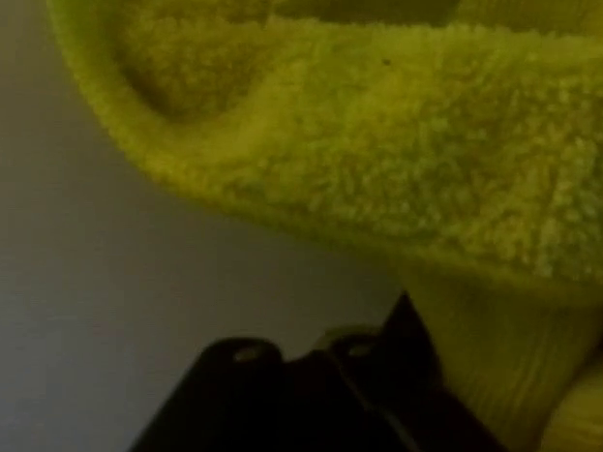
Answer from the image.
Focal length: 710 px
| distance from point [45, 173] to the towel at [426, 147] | 10.0 cm |
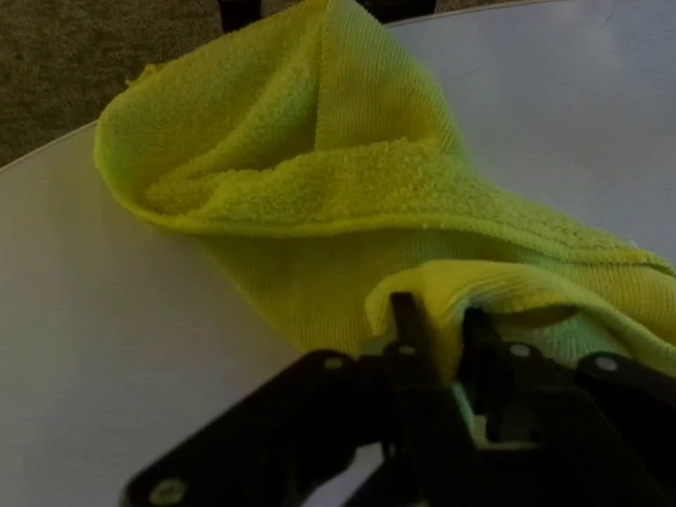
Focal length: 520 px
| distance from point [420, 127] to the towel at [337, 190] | 4.5 cm |
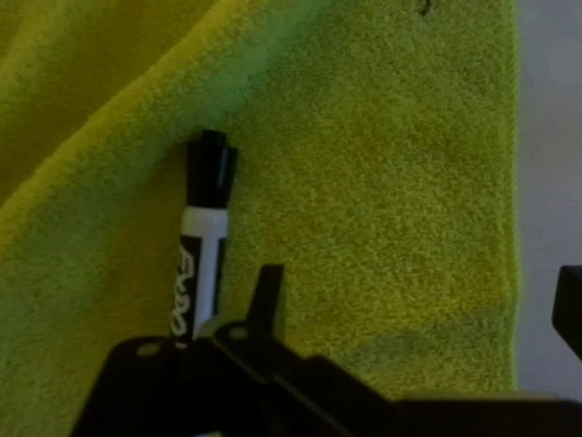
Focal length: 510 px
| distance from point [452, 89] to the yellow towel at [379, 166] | 4.1 cm |
